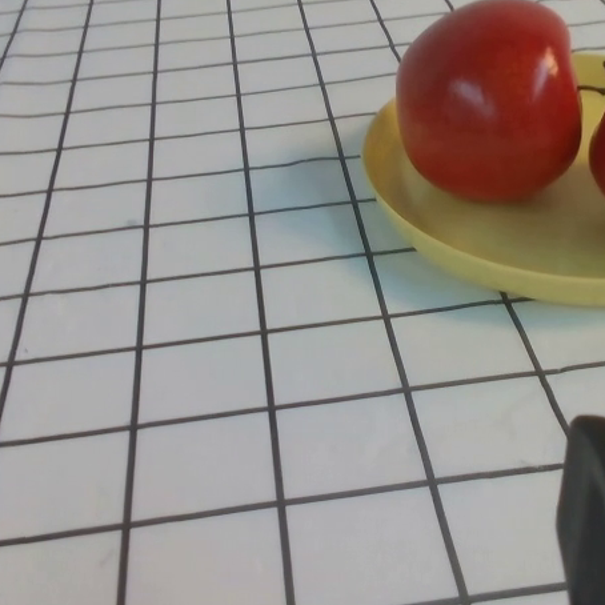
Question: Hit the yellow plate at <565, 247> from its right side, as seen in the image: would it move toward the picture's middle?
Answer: Yes.

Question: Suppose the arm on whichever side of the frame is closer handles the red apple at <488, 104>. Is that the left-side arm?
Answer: No.

